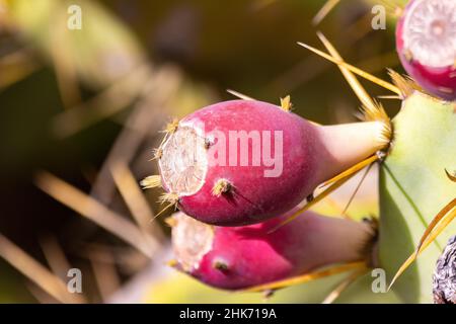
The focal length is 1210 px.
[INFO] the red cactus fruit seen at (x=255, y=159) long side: 2.7 inches.
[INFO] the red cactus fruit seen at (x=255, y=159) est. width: 1.3 inches.
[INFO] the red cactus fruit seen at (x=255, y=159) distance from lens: 13.0 inches.
